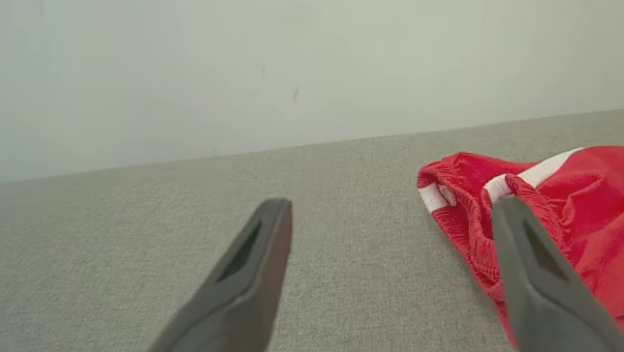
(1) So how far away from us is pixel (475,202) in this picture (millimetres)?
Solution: It's roughly 266 millimetres from the lens.
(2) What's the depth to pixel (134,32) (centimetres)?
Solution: 61.2 centimetres or so.
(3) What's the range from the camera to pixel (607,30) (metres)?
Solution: 0.543 metres or so.
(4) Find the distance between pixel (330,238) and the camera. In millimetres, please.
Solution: Around 334 millimetres.
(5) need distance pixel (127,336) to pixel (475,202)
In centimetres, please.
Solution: About 19.9 centimetres apart.
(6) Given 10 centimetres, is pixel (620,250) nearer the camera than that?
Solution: No.
